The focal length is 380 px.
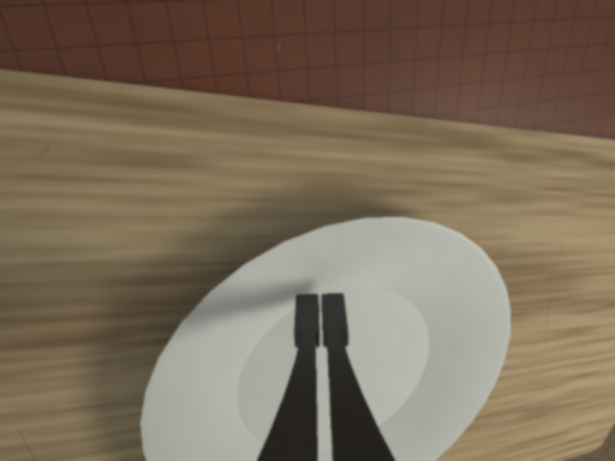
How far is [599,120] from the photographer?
0.615ft

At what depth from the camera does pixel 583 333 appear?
0.834ft

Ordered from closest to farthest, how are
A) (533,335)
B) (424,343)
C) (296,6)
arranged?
(296,6) → (424,343) → (533,335)

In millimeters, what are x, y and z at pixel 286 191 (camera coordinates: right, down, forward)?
(-8, -15, 148)

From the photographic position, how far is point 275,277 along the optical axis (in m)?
0.145

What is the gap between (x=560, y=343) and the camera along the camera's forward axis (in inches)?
9.87

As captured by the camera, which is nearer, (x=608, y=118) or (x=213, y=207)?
(x=213, y=207)

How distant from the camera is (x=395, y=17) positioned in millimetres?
137

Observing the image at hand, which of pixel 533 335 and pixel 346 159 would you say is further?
pixel 533 335

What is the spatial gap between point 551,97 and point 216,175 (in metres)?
0.154

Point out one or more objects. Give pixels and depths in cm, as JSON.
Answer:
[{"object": "plate", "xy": [396, 347], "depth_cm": 19.6}]

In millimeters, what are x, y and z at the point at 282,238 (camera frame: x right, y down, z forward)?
(-10, 3, 155)

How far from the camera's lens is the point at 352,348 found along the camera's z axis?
7.35 inches

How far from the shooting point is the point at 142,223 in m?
0.135

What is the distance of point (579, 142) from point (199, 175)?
0.181 metres

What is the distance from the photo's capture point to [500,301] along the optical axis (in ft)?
0.616

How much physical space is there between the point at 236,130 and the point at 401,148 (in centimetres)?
6.8

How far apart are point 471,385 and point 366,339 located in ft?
0.248
